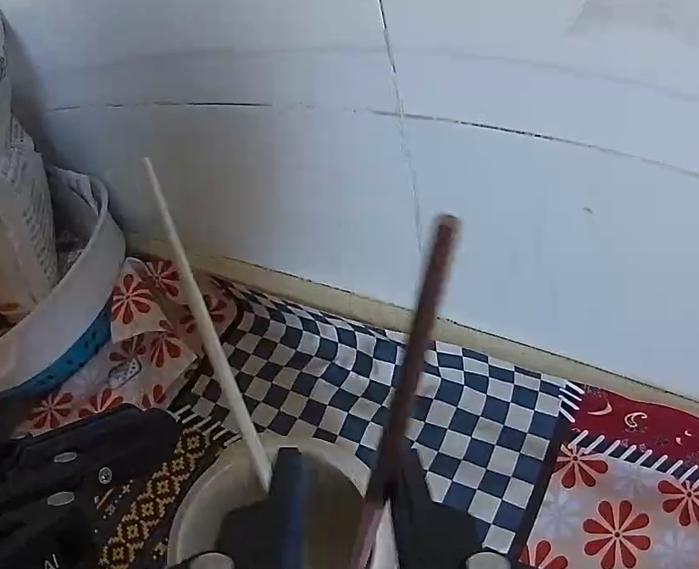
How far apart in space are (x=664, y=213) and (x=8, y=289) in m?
0.348

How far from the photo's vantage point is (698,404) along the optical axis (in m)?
0.223

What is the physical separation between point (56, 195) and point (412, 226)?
26.7 centimetres

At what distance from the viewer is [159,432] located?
0.161m

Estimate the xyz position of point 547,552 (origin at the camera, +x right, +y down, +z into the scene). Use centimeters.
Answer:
(10.4, 13.6, 23.1)

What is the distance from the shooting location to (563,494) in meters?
0.249

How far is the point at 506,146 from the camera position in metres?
0.193

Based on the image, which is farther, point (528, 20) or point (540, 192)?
point (540, 192)

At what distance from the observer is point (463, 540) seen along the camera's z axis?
8.4cm

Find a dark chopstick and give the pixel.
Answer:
[413,363]

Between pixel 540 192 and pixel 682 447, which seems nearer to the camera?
pixel 540 192

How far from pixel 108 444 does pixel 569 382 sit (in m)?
0.216

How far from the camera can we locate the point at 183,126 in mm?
282

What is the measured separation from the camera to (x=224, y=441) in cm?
31.3

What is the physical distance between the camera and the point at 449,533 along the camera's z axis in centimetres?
8.6

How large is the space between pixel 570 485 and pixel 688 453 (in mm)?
71

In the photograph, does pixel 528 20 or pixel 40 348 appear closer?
pixel 528 20

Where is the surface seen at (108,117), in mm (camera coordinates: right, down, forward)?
(-158, -114, 310)
